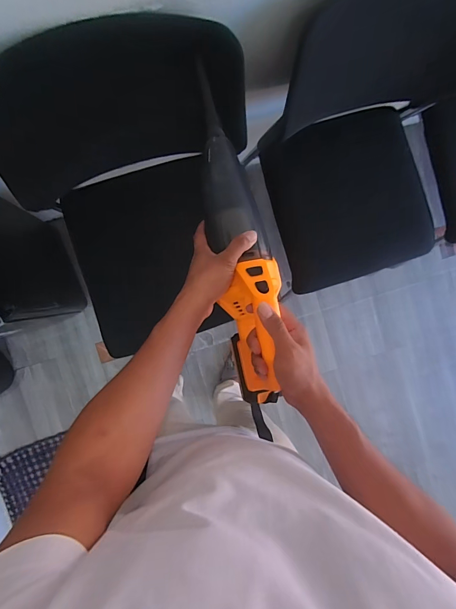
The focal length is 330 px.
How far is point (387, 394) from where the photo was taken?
147.0 centimetres

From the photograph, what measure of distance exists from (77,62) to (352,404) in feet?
4.878

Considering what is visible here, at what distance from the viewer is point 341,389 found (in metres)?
1.459

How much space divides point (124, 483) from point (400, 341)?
143.3 centimetres

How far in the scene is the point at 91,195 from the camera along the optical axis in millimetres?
728

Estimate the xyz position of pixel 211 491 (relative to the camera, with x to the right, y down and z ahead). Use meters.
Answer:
(-0.014, 0.161, 0.285)

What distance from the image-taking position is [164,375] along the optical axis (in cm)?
39.0

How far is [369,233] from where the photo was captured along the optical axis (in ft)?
3.499

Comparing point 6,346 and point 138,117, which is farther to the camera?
point 6,346

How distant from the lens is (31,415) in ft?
4.146

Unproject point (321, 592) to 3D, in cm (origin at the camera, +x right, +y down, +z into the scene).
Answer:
(5.2, 15.9, 18.3)

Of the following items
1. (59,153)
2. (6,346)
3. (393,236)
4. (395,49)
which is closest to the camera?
(59,153)

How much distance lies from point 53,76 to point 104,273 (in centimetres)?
38.8

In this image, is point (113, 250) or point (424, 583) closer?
point (424, 583)

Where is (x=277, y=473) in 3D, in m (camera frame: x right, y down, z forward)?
(0.048, 0.163, 0.318)

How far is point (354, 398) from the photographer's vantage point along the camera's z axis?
146.1 cm

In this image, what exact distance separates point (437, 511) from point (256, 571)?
0.279 meters

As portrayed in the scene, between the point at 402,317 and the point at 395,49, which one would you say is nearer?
the point at 395,49

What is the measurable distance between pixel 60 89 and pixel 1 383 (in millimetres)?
1119

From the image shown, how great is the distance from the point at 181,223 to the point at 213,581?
70.6 cm

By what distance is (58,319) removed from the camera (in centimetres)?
125.0

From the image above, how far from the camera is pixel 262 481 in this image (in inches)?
11.95

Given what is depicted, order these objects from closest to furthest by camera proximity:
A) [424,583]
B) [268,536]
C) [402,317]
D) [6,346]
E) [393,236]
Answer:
[424,583], [268,536], [393,236], [6,346], [402,317]
